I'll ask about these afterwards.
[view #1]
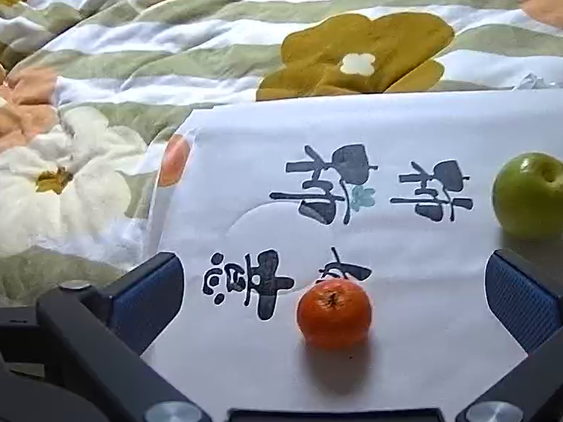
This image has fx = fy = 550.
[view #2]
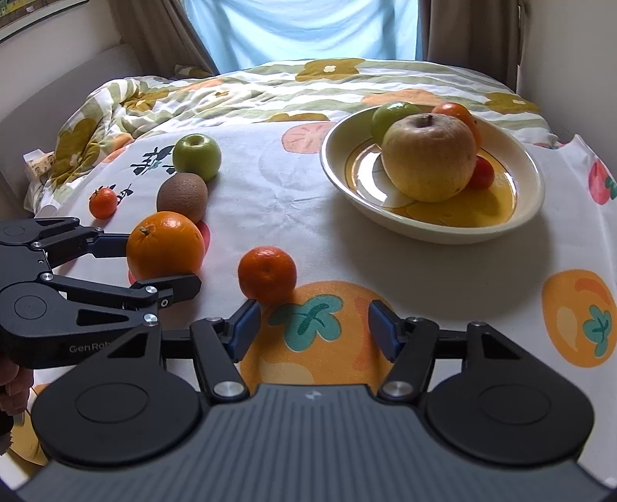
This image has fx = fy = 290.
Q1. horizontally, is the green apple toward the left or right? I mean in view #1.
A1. right

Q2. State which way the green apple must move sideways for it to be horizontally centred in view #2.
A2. right

